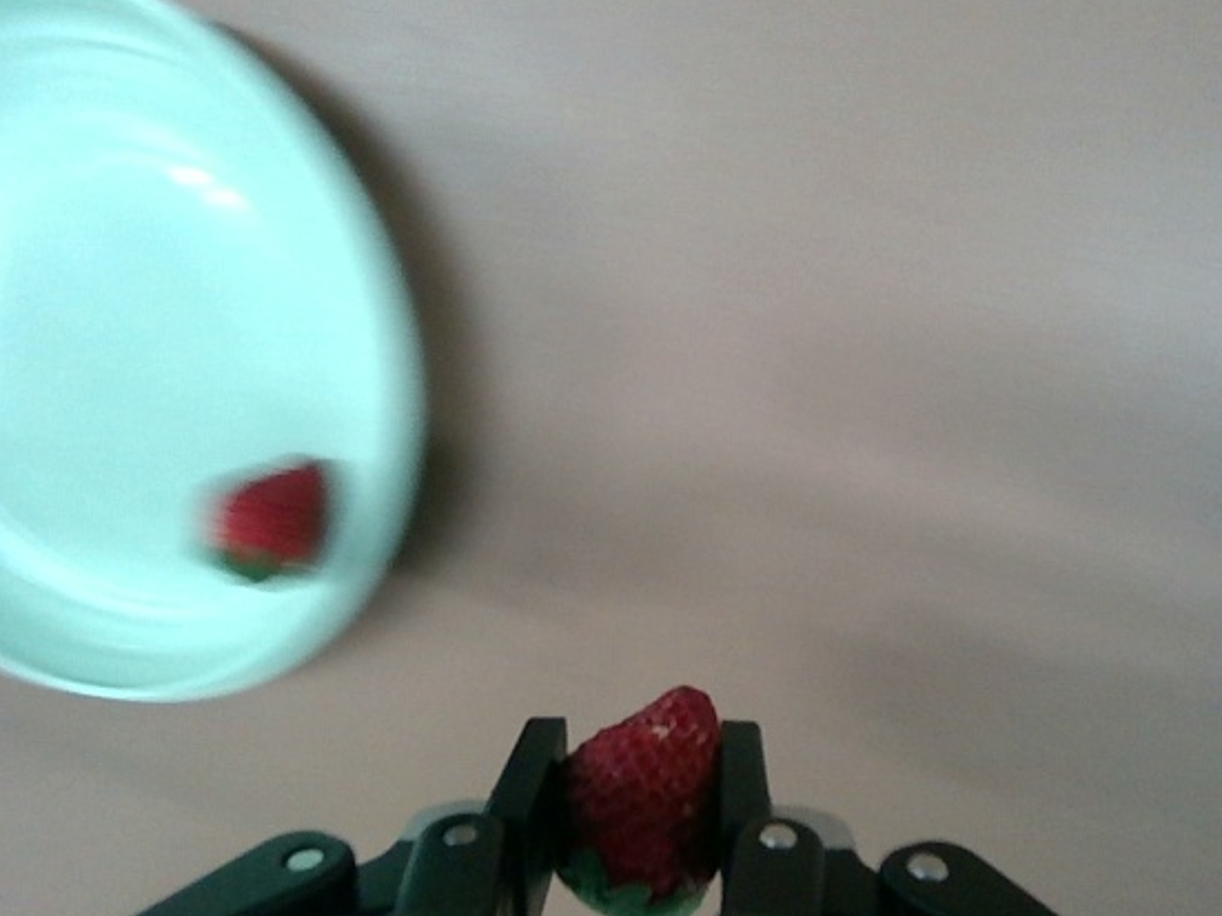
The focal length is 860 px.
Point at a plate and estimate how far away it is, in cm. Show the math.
Location: (196, 318)
Edges: (200, 23), (200, 695)
Size in pixels = 695 - 23 = 672 px
Physical size ~ 18.2 cm
Distance = focal length * physical size / size in pixels = 860 * 18.2 / 672 = 23.3 cm
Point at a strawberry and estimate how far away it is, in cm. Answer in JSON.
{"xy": [639, 784], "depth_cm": 13.6}
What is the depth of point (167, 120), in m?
0.229
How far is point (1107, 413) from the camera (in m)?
0.224
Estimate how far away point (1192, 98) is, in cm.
20.3
